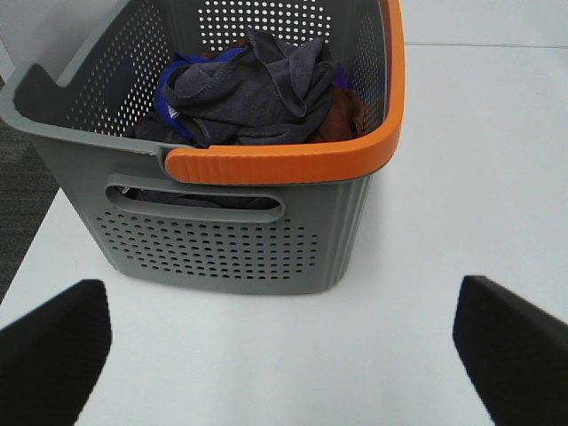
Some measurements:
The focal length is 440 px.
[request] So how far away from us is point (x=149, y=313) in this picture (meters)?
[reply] 0.39 m
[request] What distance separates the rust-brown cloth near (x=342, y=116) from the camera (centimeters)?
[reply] 45 cm
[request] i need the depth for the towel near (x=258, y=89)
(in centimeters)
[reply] 40 cm
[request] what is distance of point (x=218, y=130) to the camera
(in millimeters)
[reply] 413 mm
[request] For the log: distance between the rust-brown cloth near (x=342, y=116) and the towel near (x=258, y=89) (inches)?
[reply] 4 in
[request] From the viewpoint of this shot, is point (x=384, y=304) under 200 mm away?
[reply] no
